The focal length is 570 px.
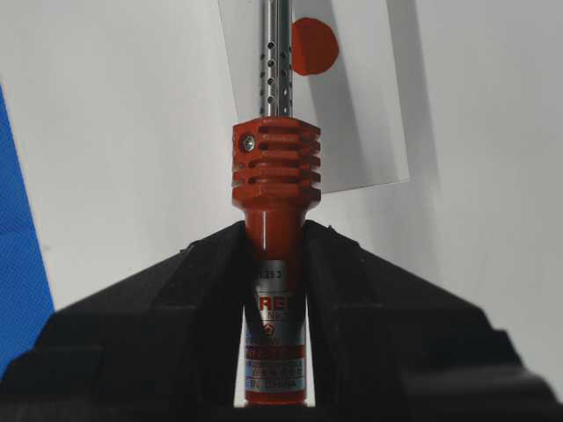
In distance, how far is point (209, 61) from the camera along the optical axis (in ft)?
0.707

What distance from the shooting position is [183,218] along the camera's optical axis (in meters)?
0.221

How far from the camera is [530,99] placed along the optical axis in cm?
21.7

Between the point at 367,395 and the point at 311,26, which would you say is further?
the point at 311,26

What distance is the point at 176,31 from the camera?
0.214 meters

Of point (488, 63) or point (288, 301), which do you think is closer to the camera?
point (288, 301)

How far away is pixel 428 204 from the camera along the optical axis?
0.720ft

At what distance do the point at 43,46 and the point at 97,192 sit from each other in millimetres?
58

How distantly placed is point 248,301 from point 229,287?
0.029 meters

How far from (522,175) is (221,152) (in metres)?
0.116

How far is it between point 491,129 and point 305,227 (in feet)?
0.344

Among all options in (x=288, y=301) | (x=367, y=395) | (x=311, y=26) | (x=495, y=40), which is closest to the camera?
(x=367, y=395)

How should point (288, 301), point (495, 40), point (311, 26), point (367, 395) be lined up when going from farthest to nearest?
1. point (495, 40)
2. point (311, 26)
3. point (288, 301)
4. point (367, 395)

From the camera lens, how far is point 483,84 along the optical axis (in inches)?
8.51

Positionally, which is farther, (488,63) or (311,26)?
(488,63)

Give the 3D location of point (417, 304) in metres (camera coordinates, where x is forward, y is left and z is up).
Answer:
(0.085, -0.021, -0.013)

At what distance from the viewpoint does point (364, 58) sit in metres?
0.194

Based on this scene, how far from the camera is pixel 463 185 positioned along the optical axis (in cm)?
21.9

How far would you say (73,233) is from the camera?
222mm

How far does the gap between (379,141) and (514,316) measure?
0.297ft

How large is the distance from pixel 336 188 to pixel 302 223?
1.94 inches

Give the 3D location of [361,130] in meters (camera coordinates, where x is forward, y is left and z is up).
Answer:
(0.197, -0.029, 0.031)

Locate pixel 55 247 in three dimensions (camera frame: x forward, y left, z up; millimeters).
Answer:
(223, 87, -11)
